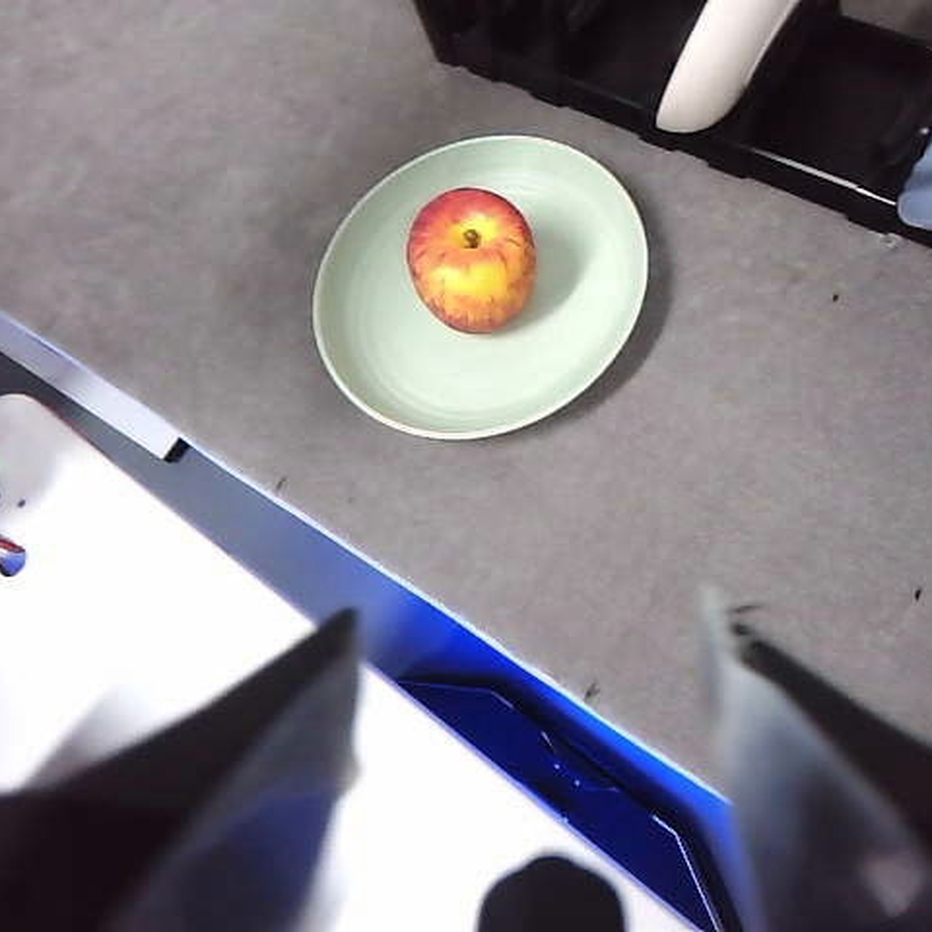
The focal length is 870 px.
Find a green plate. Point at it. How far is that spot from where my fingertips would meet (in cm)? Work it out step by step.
Where the fingertips would meet: pixel (537, 632), depth ≈ 13.4 cm
Green plate: pixel (430, 379), depth ≈ 50.5 cm
Forward = object depth - fingertip depth = 50.5 - 13.4 = 37.1 cm
Right of the fingertips ≈ -6.2 cm
Down from the fingertips ≈ -7.4 cm
Total distance = √(forward² + right² + down²) = √(37.1² + (-6.2)² + (-7.4)²) = 38.3 cm
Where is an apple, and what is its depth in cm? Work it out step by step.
Location: (472, 243)
Opposite edges: (470, 189), (470, 331)
Span in the image = 331 - 189 = 142 px
Actual span ≈ 7.5 cm
Distance = focal length · actual span / span in the image = 870 · 7.5 / 142 = 46.0 cm
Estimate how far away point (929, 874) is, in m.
0.073
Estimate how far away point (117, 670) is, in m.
0.483
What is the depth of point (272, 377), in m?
0.534
